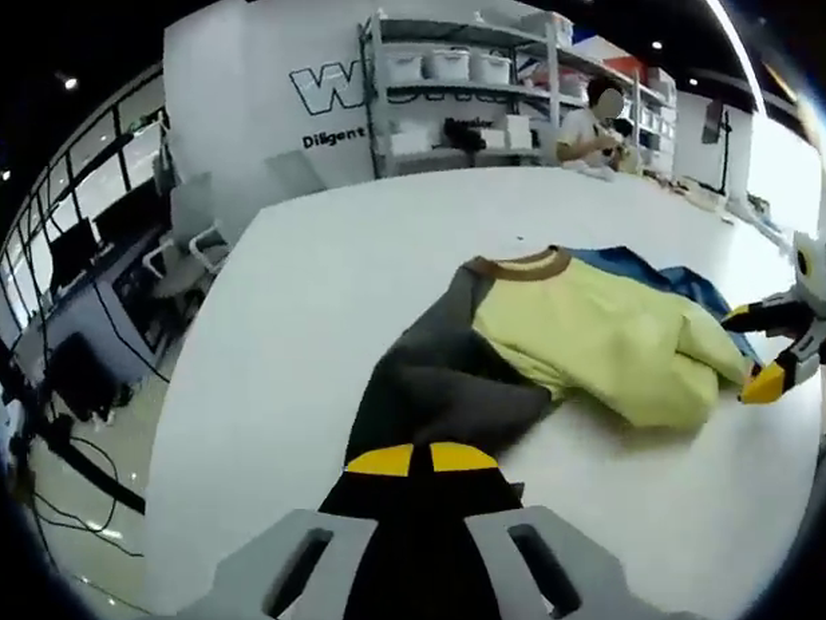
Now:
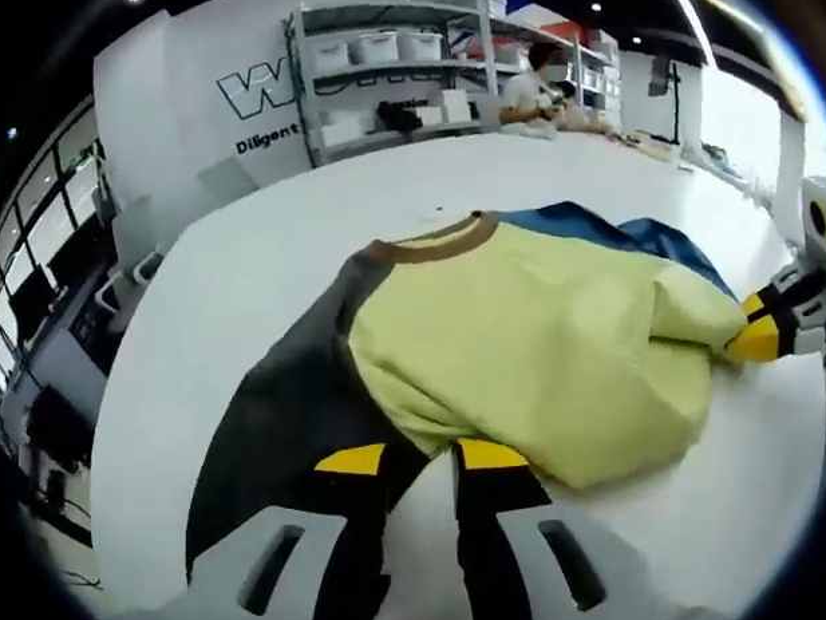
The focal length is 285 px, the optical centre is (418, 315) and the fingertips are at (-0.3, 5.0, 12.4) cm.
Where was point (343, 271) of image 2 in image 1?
[457, 278]
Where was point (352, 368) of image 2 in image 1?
[483, 350]
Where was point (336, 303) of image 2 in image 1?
[457, 302]
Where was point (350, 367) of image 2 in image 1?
[481, 349]
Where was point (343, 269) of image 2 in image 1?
[456, 277]
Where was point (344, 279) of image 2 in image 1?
[461, 284]
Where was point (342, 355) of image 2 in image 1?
[475, 337]
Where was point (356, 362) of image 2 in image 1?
[490, 342]
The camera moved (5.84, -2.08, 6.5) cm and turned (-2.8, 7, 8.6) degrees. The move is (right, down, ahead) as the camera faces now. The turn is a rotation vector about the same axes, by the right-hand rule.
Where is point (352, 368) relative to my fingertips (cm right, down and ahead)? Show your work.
Match in image 1: (483, 350)
Lens distortion: small
Corrected for the turn = (483, 350) rotated by (2.8, -7, -8.6) degrees = (450, 328)
Parallax in x = 450 - 352 = 98 px
Pixels from centre = 450 - 418 = 32 px
Depth = (focal length · move right - pixels from centre · move ahead) / parallax = (285 · 5.84 - 32 · 6.5) / 98 = (1664.4 - 208) / 98 = 1456.4 / 98 = 14.9 cm
Right of the camera = (x - centre x) · depth / focal length = (352 - 418) · 14.9 / 285 = -3.5 cm
Down from the camera = (y - centre y) · depth / focal length = (368 - 315) · 14.9 / 285 = 2.8 cm
From the fingertips = (right, down, depth) - fingertips = (-3.5, 2.8, 14.9) - (-0.3, 5.0, 12.4) = (-3.2, -2.2, 2.5) cm
Between the fingers? no
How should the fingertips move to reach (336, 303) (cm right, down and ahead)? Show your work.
Match in image 1: (457, 302)
Lens distortion: small
Corrected for the turn = (457, 302) rotated by (2.8, -7, -8.6) degrees = (419, 285)
Parallax in x = 419 - 336 = 83 px
Pixels from centre = 419 - 418 = 1 px
Depth = (focal length · move right - pixels from centre · move ahead) / parallax = (285 · 5.84 - 1 · 6.5) / 83 = (1664.4 - 6.5) / 83 = 1657.9 / 83 = 20.0 cm
Right of the camera ≈ -5.9 cm
Down from the camera ≈ -0.9 cm
From the fingertips = (right, down, depth) - fingertips = (-5.9, -0.9, 20.0) - (-0.3, 5.0, 12.4) = (-5.6, -5.9, 7.6) cm
Between the fingers? no
